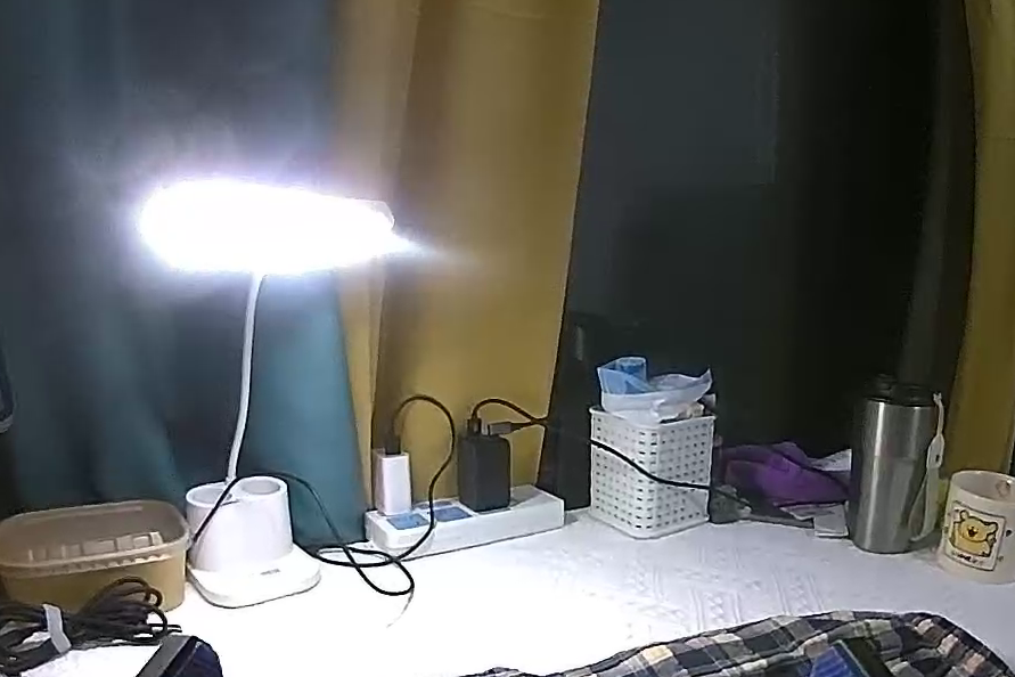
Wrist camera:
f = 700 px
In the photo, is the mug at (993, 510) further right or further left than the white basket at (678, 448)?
right
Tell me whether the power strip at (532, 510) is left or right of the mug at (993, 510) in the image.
left
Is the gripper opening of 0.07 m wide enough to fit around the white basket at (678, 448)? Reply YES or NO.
NO
